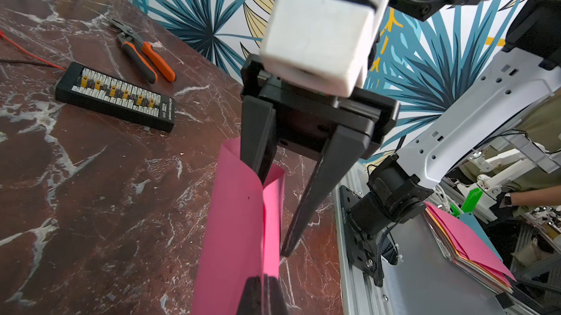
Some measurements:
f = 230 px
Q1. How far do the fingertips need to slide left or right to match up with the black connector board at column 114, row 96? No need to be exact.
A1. left 8 inches

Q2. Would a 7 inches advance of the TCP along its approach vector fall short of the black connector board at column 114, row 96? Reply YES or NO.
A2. YES

